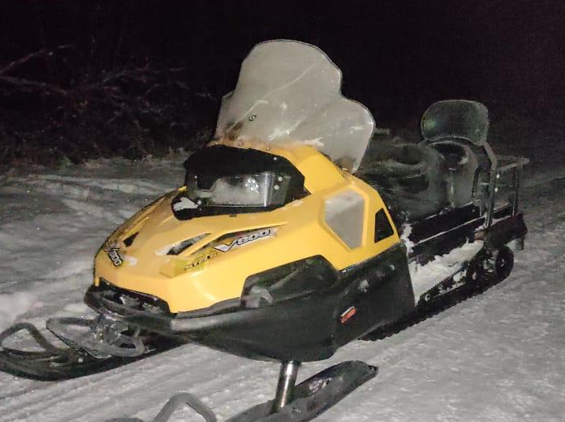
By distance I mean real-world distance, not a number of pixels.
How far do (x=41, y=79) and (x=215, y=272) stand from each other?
7971 mm

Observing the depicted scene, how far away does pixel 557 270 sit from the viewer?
190 inches

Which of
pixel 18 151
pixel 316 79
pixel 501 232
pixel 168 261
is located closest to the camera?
pixel 168 261

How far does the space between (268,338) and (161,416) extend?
516 millimetres

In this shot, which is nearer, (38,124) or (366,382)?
(366,382)

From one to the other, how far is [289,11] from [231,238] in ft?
37.8

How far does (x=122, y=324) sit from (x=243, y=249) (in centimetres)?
65

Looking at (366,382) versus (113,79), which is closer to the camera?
(366,382)

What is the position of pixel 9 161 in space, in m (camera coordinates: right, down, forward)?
(-3.11, -0.56, 8.02)

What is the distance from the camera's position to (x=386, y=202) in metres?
3.68

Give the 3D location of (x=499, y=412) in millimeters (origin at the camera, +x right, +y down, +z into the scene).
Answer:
(973, 905, 3046)

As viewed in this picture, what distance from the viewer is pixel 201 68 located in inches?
469

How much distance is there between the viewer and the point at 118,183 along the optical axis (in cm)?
701

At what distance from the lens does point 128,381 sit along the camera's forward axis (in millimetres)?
3325

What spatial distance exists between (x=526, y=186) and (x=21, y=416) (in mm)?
6092

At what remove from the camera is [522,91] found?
18.4 meters

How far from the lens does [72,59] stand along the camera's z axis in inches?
382

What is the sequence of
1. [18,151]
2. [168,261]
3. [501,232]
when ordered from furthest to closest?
1. [18,151]
2. [501,232]
3. [168,261]

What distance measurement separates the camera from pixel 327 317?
304cm

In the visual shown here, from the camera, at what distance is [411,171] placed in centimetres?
421

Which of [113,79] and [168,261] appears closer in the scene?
[168,261]

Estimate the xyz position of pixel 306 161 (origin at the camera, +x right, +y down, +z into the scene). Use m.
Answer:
(0.11, -0.23, 3.17)

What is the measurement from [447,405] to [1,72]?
707 centimetres
